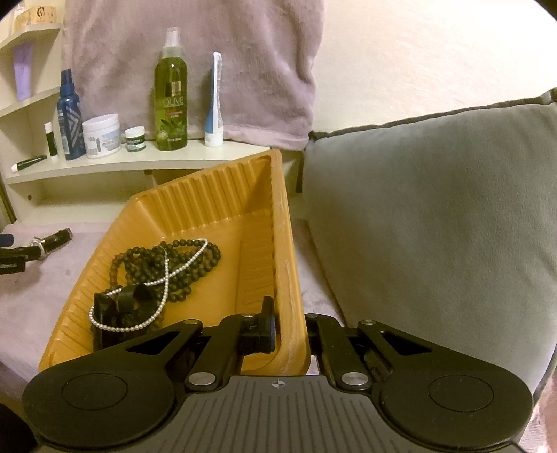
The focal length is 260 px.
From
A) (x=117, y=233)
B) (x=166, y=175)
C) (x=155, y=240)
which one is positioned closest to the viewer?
(x=117, y=233)

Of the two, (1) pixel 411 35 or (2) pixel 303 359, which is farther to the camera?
(1) pixel 411 35

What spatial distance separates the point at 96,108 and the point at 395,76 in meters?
0.510

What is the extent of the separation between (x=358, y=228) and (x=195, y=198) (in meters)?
0.179

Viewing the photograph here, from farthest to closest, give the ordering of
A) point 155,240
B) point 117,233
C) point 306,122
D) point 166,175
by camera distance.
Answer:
1. point 306,122
2. point 166,175
3. point 155,240
4. point 117,233

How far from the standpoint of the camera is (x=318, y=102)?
38.8cm

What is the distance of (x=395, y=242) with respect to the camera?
202 mm

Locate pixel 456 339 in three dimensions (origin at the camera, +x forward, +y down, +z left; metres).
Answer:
(0.155, 0.075, -0.135)

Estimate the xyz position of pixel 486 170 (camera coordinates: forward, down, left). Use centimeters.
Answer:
(13.9, -5.1, -14.9)

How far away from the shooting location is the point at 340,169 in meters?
0.275

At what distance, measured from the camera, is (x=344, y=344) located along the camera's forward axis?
0.237 feet

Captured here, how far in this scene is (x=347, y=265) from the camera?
25.3 centimetres

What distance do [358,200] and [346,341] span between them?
18.9 centimetres

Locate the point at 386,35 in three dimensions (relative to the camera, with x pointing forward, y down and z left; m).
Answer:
(0.309, -0.348, -0.180)

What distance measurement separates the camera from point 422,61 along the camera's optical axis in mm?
337

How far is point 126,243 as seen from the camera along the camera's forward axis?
24.1 cm

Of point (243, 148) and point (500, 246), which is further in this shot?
point (243, 148)

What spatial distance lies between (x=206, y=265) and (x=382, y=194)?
6.94 inches

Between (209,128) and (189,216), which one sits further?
(209,128)

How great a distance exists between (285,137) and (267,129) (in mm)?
30

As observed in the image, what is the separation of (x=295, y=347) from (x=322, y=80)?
41.3cm

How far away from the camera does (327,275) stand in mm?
291

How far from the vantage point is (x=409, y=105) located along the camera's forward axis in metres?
0.393
